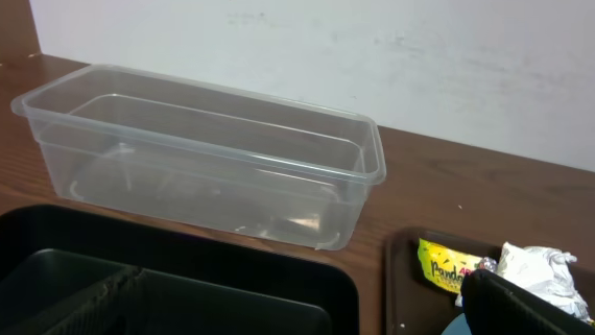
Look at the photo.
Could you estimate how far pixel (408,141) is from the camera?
57.4 cm
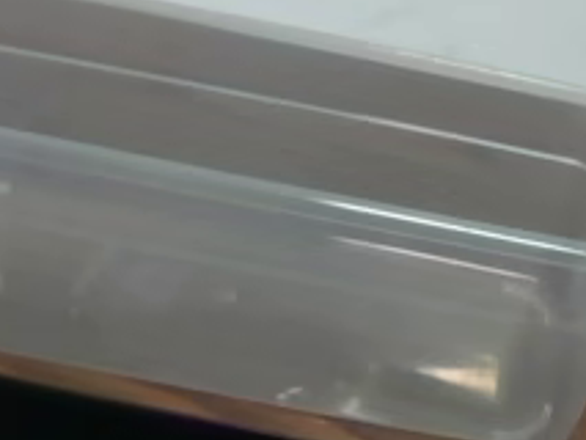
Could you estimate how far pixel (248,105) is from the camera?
40.6 cm
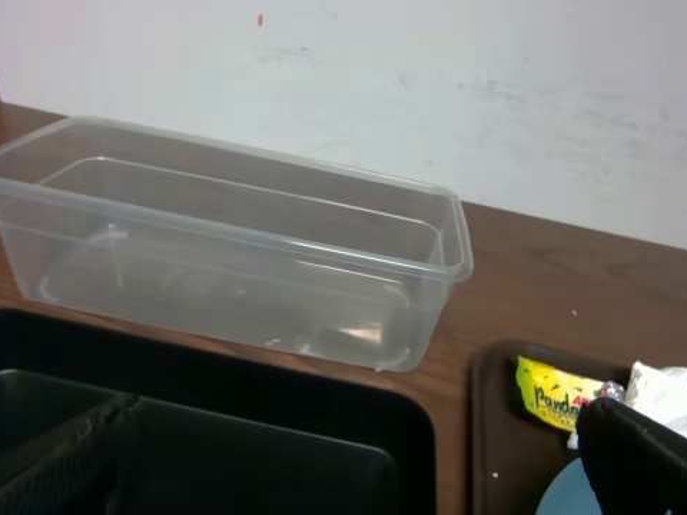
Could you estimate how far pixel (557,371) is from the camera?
32.3 cm
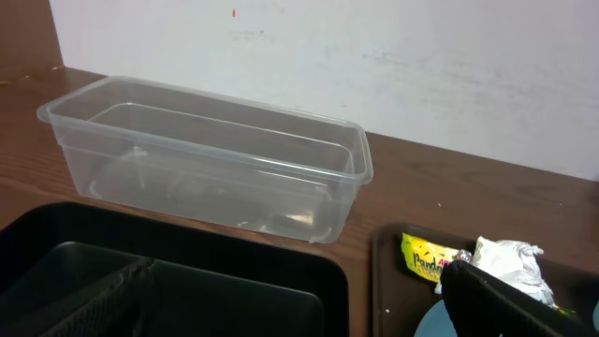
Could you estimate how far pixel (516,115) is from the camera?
56.7 cm
